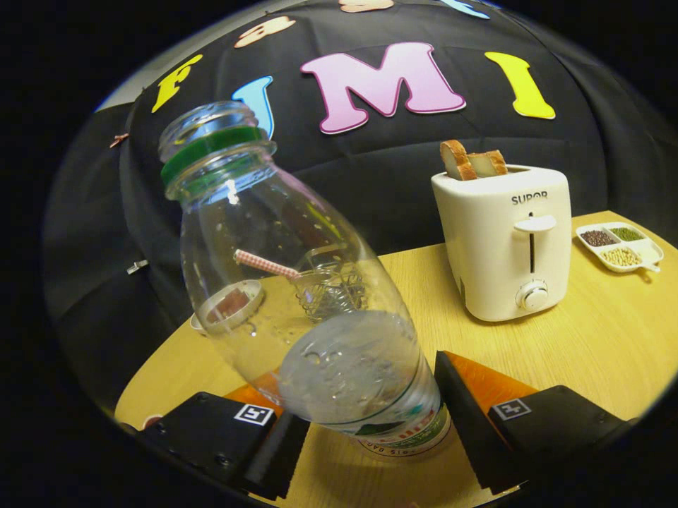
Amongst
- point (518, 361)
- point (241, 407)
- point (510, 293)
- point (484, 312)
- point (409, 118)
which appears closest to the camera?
point (241, 407)

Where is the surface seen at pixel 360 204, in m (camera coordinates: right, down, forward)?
(0.047, -0.130, 0.523)

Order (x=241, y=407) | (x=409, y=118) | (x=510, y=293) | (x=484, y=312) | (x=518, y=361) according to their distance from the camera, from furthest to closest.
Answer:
(x=409, y=118) > (x=484, y=312) > (x=510, y=293) > (x=518, y=361) > (x=241, y=407)

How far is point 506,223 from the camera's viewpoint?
0.143 m

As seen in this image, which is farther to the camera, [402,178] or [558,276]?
[402,178]

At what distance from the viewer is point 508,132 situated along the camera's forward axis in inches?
14.24

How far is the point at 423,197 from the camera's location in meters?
0.480

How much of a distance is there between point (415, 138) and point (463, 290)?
0.400 m

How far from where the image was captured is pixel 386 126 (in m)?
0.432

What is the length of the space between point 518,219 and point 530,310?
103mm

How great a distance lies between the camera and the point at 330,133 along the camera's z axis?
18.27 inches

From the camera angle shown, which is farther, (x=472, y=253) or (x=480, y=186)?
(x=472, y=253)

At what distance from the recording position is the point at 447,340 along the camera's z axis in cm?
19.3

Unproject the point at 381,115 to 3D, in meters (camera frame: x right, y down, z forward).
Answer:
(0.078, -0.357, 0.423)

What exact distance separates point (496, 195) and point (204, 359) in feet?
1.549

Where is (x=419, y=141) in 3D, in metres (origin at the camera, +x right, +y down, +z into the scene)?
(0.163, -0.288, 0.431)

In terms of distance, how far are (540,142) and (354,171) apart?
49.2 centimetres

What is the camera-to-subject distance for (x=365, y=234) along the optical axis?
54.9 centimetres

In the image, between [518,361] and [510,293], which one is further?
[510,293]

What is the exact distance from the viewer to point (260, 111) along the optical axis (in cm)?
47.1

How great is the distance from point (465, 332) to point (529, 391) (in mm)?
145

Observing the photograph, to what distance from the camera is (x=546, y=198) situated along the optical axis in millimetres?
123

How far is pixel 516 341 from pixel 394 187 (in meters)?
0.432
